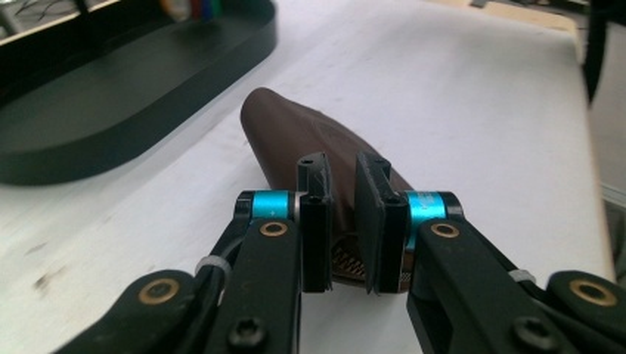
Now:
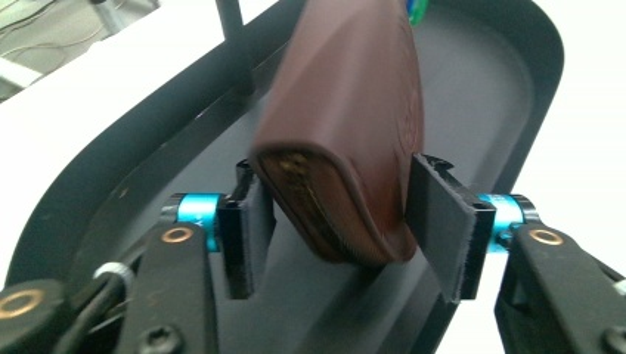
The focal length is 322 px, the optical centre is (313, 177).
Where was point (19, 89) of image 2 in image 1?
out of view
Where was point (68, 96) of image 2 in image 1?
out of view
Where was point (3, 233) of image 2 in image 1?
out of view
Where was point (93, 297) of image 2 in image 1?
on the gripper
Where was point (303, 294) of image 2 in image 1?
[108, 125]
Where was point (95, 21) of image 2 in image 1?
hidden
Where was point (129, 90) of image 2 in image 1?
hidden
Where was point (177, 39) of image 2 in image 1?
hidden
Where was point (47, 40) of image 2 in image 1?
out of view
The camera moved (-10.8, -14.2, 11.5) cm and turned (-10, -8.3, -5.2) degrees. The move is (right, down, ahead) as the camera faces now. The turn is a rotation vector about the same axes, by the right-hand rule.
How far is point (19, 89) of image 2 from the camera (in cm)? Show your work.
Match in image 1: out of view, so can't triangulate
Depth ≈ 114.0 cm
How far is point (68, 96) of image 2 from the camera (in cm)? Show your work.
Match in image 1: out of view, so can't triangulate
Depth ≈ 20.2 cm
